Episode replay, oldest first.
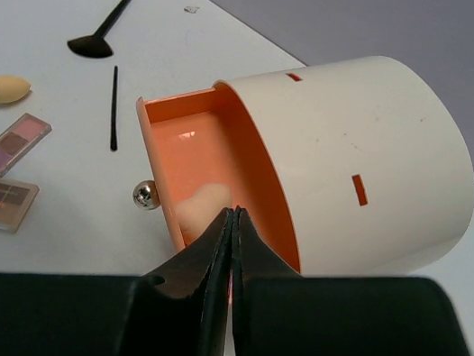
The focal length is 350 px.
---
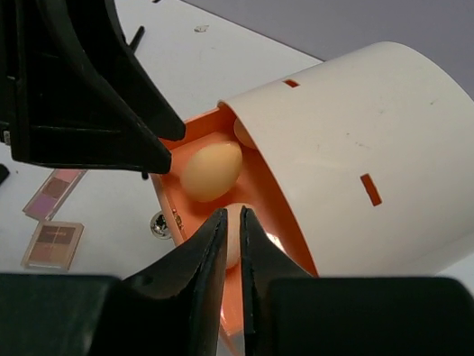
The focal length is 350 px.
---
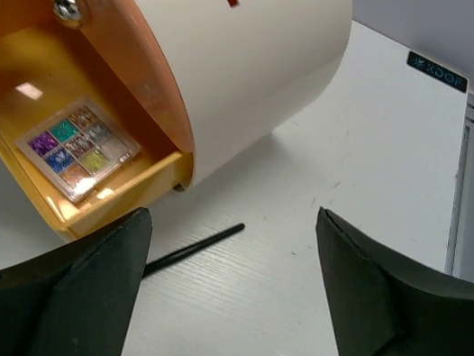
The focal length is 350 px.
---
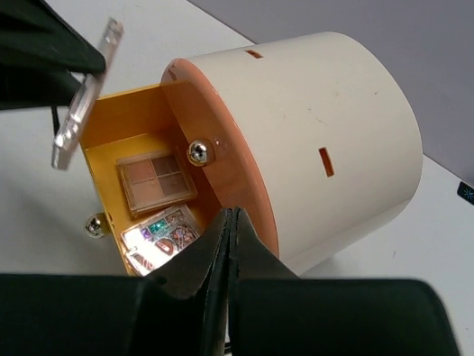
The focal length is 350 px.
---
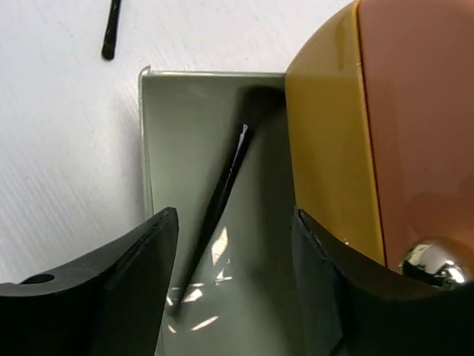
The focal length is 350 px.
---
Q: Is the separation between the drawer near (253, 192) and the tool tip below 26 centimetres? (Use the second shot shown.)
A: yes
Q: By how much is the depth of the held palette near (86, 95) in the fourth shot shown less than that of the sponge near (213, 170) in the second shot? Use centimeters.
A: 5.4
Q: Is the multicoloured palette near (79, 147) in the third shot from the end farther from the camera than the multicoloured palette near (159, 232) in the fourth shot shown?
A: no
